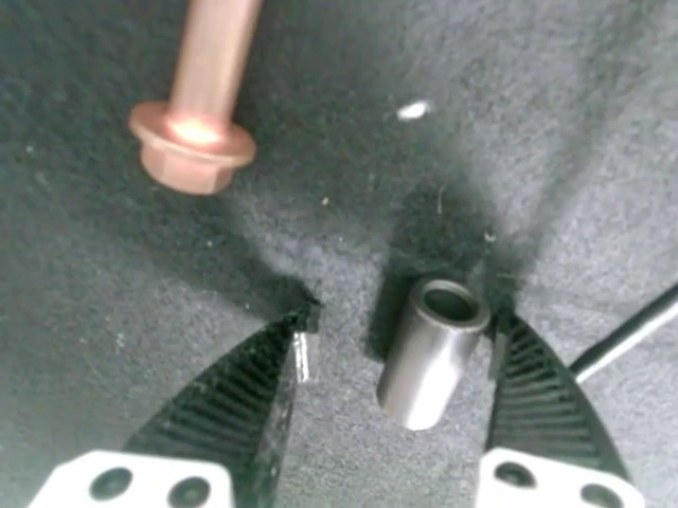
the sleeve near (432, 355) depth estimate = 12.2 centimetres
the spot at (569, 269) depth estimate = 12.4 centimetres
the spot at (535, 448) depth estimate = 8.5 centimetres
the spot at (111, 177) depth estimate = 11.7 centimetres
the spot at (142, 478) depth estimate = 7.3 centimetres
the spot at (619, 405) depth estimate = 15.3 centimetres
